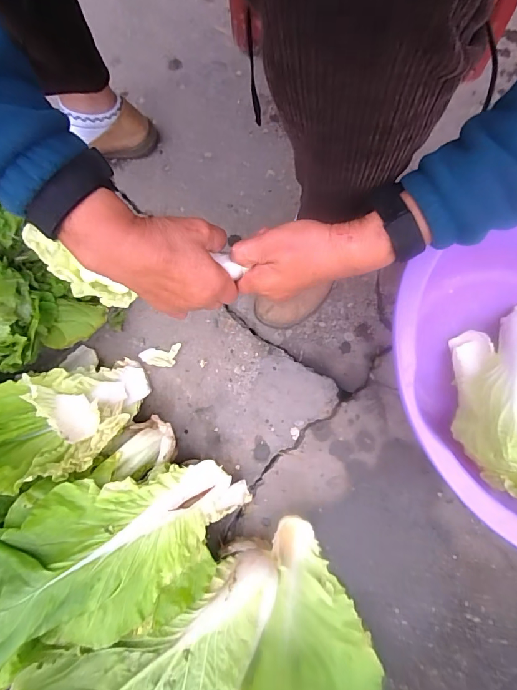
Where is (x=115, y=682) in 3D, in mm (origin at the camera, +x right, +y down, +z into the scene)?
(-148, 350, 423)

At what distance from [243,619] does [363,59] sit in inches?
20.59

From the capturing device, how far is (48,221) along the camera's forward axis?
0.278 m

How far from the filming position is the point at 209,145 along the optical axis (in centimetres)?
64.3

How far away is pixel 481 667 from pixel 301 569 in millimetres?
259

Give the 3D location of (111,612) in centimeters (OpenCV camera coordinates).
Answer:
(-15.4, 28.1, 42.8)

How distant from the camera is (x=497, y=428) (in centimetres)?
44.9

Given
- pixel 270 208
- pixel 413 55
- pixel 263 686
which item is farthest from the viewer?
pixel 270 208

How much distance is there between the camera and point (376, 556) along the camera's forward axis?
1.724ft

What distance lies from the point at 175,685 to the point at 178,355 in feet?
1.212

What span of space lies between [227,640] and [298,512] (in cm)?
16.2

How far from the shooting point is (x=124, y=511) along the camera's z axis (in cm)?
43.2

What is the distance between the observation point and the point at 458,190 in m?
0.273

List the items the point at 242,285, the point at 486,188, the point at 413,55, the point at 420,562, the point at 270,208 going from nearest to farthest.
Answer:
the point at 413,55, the point at 486,188, the point at 242,285, the point at 420,562, the point at 270,208

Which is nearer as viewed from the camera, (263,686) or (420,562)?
(263,686)

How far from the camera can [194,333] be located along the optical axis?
0.574 metres

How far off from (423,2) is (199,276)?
0.226m

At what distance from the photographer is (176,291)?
1.099 ft

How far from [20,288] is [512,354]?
628mm

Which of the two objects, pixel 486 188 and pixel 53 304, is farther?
pixel 53 304

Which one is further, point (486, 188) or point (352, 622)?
point (352, 622)

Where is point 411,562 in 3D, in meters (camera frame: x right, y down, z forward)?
(0.205, 0.289, 0.528)

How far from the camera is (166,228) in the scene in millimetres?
312
